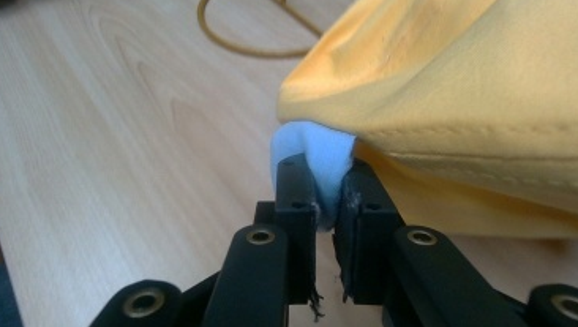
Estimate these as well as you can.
Between point (136, 87) and point (22, 18), the one that comes first in depth is point (136, 87).
Between point (111, 101) and point (190, 171), the one that comes first in depth is point (190, 171).
Between point (150, 45) and point (389, 245), the one that comes first in depth is point (389, 245).
